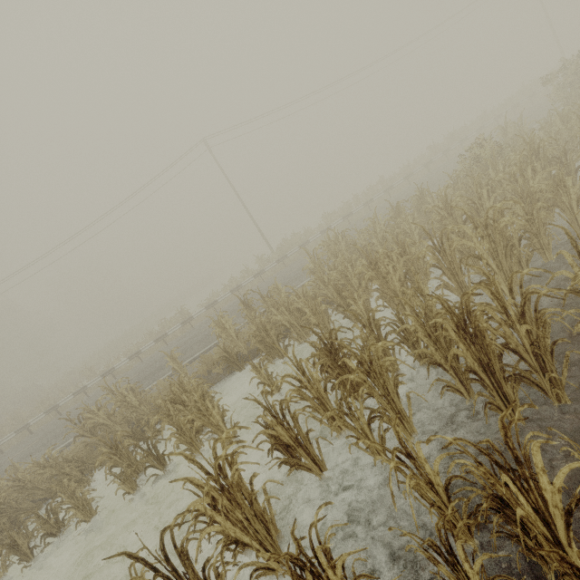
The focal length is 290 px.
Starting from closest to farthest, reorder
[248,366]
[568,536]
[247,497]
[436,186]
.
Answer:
[568,536], [247,497], [248,366], [436,186]

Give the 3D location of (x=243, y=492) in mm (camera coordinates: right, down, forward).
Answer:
(-601, 2608, 3734)

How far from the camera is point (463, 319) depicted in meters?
3.24

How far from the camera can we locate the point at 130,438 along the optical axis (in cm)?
923

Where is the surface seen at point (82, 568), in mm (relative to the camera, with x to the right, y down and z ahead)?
(-4502, 6058, 6305)

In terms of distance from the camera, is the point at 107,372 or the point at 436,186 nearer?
the point at 436,186

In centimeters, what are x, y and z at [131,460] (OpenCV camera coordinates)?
(-384, 414, 704)

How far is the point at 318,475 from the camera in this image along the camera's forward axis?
4.20 metres

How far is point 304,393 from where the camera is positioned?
463 cm

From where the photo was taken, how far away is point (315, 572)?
7.52ft

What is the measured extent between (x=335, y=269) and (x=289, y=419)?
178 inches

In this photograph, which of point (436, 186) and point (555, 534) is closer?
point (555, 534)

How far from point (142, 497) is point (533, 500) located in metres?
7.88

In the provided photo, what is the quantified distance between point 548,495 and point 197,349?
13445 millimetres

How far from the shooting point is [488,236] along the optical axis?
5125mm

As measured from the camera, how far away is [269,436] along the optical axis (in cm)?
449

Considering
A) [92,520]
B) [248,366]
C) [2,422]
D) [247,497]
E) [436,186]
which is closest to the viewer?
[247,497]

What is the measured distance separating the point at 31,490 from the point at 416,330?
37.9 feet

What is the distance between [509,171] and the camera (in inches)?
300

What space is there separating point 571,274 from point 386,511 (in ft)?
11.7

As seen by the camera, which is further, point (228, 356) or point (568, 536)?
point (228, 356)

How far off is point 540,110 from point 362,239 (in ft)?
62.6
